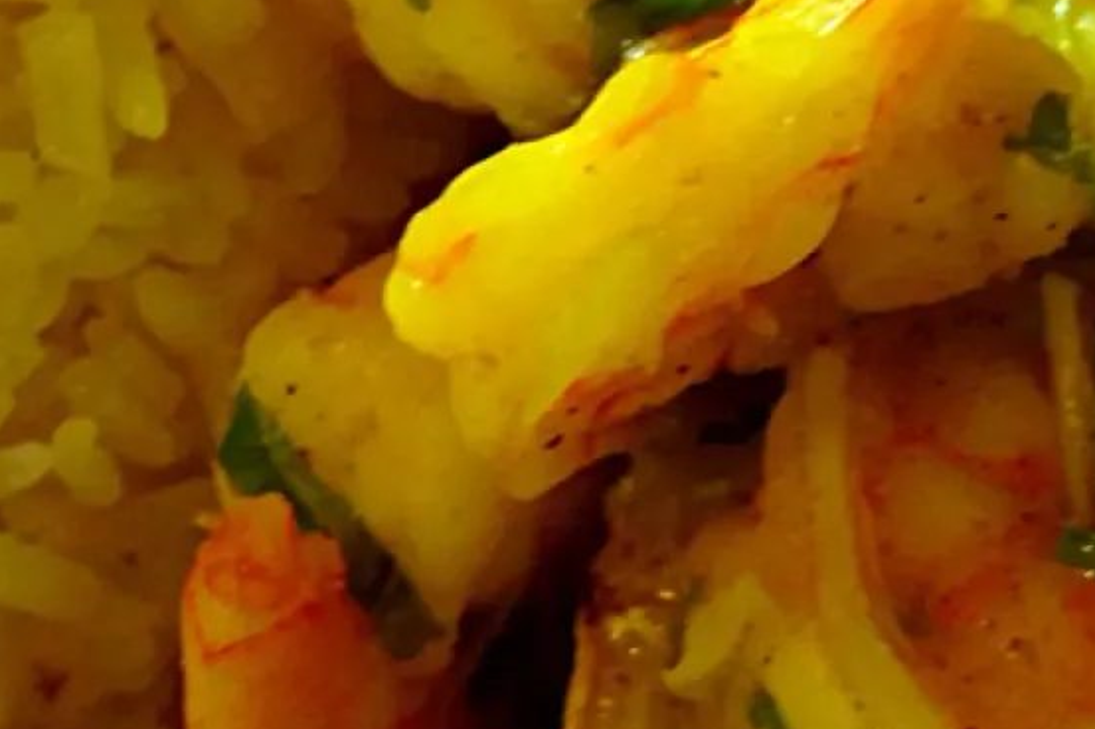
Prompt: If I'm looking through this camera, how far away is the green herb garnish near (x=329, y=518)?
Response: In this image, the depth of the green herb garnish near (x=329, y=518) is roughly 18.9 cm.

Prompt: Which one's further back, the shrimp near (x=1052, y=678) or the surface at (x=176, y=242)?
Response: Of the pair the shrimp near (x=1052, y=678) and the surface at (x=176, y=242), the one farther out is the surface at (x=176, y=242).

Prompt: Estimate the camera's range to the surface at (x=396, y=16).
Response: The surface at (x=396, y=16) is at a depth of 19.5 cm.

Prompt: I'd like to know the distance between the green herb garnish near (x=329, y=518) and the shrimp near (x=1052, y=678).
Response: The actual distance between the green herb garnish near (x=329, y=518) and the shrimp near (x=1052, y=678) is close to 4.0 cm.

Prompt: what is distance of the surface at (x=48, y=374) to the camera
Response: The surface at (x=48, y=374) lies at roughly 21.0 cm from the camera.

